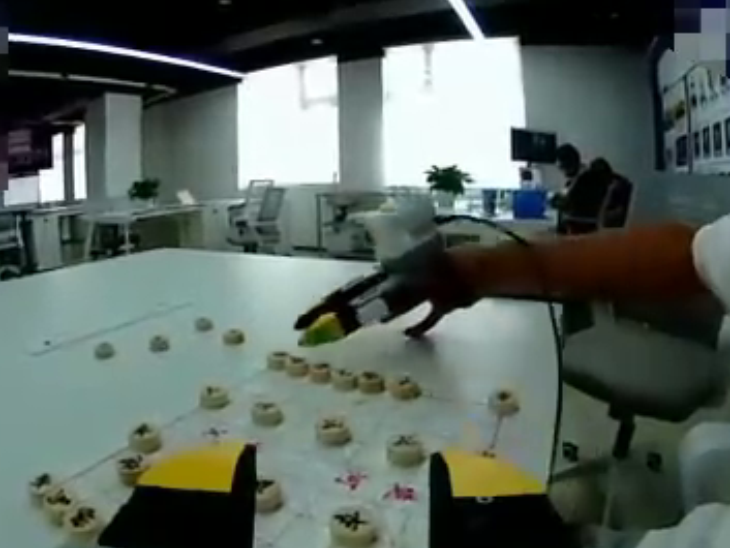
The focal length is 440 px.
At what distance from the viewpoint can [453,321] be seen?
0.600 m

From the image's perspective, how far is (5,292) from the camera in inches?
28.25

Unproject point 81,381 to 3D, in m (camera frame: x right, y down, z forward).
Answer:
(-0.299, 0.120, 0.385)

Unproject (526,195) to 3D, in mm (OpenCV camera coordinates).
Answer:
(888, -417, 2249)

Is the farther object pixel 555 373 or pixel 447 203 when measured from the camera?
pixel 447 203

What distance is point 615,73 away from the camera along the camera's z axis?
11.990 feet

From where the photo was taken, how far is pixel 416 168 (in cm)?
471.2

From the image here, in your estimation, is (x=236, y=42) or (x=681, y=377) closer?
(x=681, y=377)

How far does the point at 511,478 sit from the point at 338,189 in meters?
5.149

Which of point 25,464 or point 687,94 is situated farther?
point 687,94

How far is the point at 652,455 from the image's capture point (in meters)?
1.203

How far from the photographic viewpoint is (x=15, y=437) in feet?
0.864

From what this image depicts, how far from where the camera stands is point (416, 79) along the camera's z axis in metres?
4.566

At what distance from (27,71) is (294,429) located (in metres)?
5.996

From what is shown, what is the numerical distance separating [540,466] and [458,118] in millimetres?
4630

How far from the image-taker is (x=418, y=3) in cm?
365.7

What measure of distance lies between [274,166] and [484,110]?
2.827 metres

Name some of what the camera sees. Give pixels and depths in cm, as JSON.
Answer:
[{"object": "office chair", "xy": [629, 350], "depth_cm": 95.1}, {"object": "white paper chessboard", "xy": [309, 546], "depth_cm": 20.9}]
